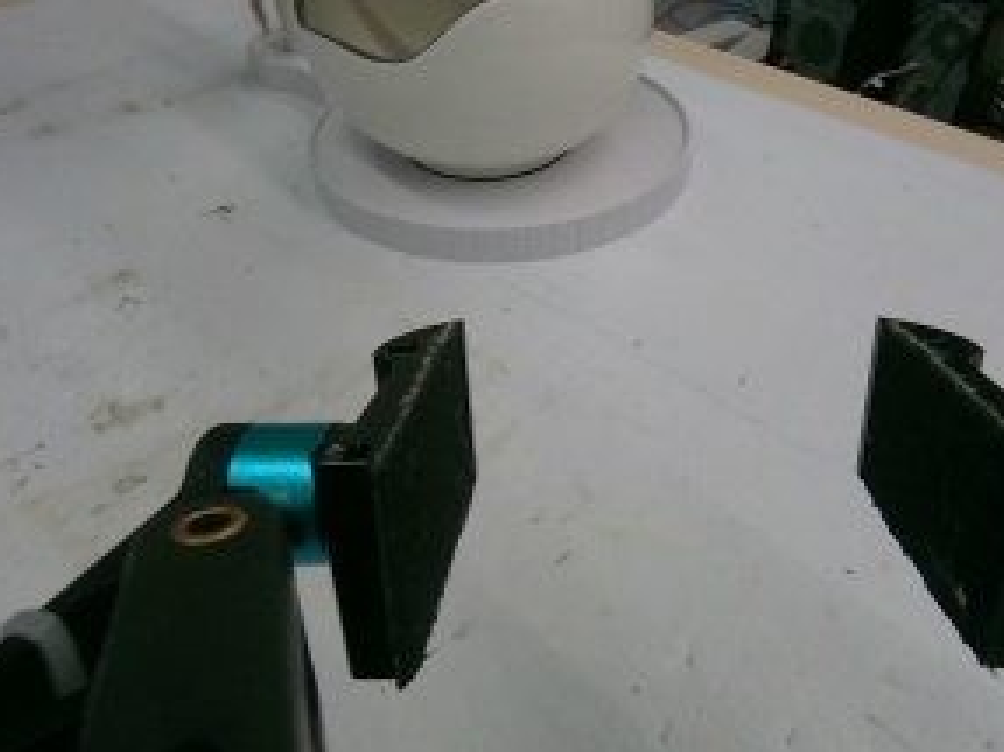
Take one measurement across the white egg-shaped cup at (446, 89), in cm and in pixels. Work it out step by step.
True span: about 11.5 cm
Edges: (323, 89), (631, 89)
Span in the image = 631 - 323 = 308 px
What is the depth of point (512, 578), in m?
0.196
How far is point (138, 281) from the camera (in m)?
0.279
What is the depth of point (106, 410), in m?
0.234
